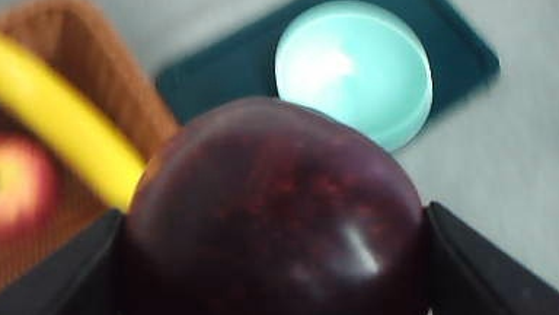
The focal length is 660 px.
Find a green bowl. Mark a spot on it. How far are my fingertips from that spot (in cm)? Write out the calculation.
Where the fingertips would meet: pixel (282, 225), depth ≈ 12.3 cm
Green bowl: pixel (354, 72), depth ≈ 55.3 cm
Forward = object depth − fingertip depth = 55.3 − 12.3 = 43.0 cm
Right of the fingertips ≈ 6.4 cm
Down from the fingertips ≈ -2.5 cm
Straight-line distance = √(forward² + right² + down²) = √(43.0² + 6.4² + (-2.5)²) = 43.5 cm
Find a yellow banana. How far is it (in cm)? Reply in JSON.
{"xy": [34, 102], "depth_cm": 46.9}
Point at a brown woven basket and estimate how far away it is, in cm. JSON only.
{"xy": [77, 29], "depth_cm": 50.8}
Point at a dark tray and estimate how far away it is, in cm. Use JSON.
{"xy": [459, 54], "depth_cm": 58.1}
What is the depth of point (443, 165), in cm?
53.9
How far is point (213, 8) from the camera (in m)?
0.59
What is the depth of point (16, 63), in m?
0.47
